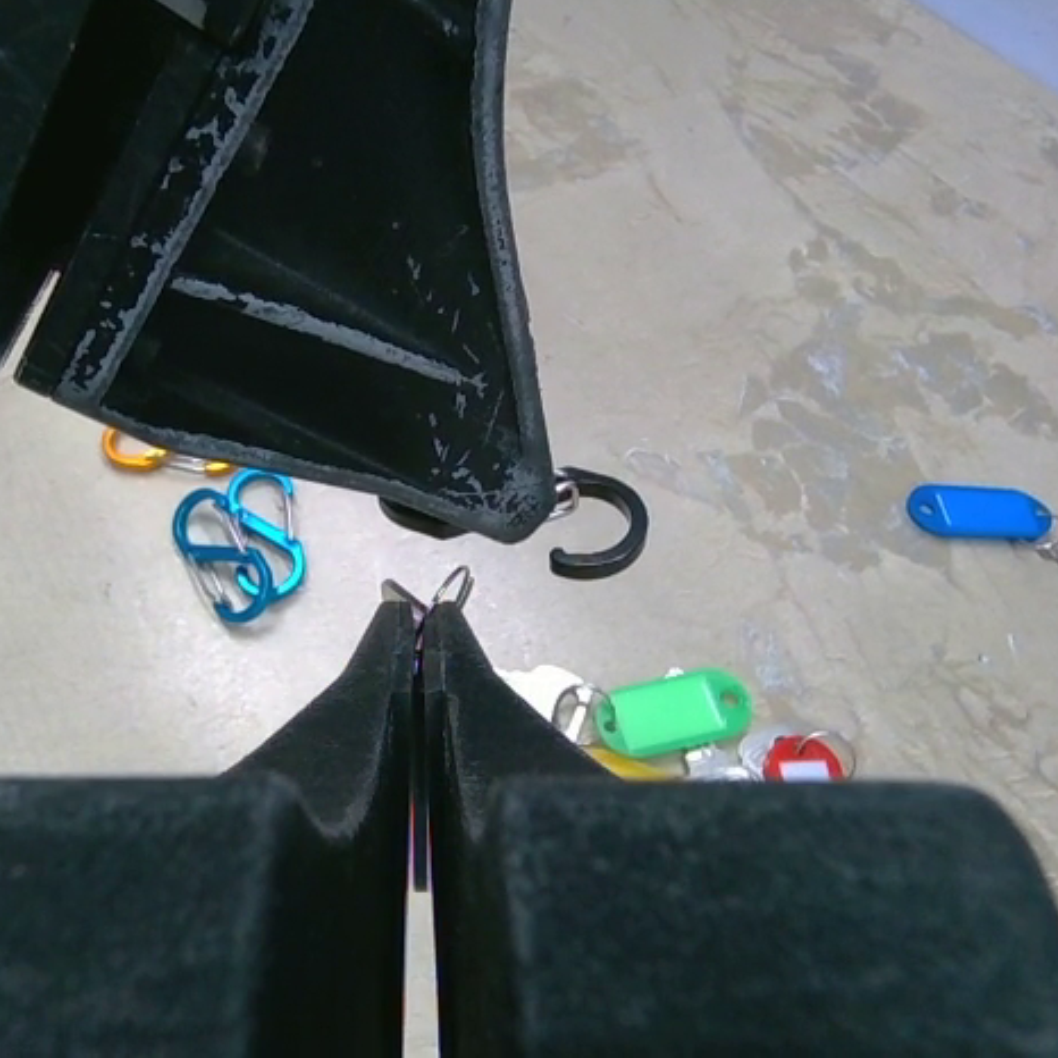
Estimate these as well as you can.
Moving sideways, through which edge could the blue-tagged key at (952, 511) leave the frame after the shorter trip: left or right?
right
Starting a slow upward pan at the bottom of the picture, which would a viewer see before the other: the blue-tagged key at (952, 511) or the green-tagged key at (686, 711)?
the green-tagged key
Suppose a sheet of paper hides the photo's left half. Would most of the blue-tagged key at (952, 511) be hidden?
no
